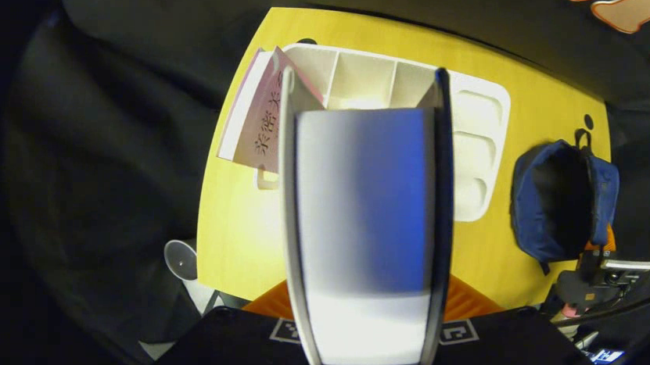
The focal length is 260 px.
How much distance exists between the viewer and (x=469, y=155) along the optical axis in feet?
1.065

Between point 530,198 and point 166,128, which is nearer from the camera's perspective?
point 530,198

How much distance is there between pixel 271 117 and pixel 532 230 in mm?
596

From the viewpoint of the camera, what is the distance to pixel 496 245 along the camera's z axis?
1.492 feet

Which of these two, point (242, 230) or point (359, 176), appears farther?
point (242, 230)

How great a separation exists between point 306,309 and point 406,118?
0.245 ft

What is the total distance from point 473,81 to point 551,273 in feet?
2.118

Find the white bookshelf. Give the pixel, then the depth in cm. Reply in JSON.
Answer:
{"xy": [483, 127], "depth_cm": 30.6}

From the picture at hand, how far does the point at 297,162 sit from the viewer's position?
7.3 centimetres

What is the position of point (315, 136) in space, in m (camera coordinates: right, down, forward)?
(-0.003, -0.015, 0.071)

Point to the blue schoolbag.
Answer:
(557,198)

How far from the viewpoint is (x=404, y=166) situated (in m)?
0.065

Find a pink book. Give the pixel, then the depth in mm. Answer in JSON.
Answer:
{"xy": [260, 123], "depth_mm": 288}

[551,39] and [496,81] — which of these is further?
[496,81]

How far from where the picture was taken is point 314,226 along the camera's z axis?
0.233 ft

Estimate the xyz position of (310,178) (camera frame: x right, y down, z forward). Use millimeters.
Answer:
(-4, -1, 71)

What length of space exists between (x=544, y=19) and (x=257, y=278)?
2.619ft

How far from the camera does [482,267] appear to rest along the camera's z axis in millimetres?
464

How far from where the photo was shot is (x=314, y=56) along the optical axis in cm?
32.0

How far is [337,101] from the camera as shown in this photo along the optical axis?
1.460 ft
